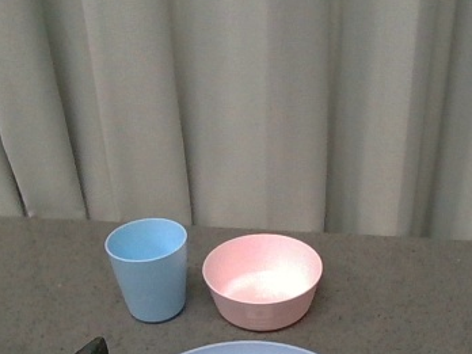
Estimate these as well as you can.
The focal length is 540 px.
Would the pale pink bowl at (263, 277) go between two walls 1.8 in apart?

No.

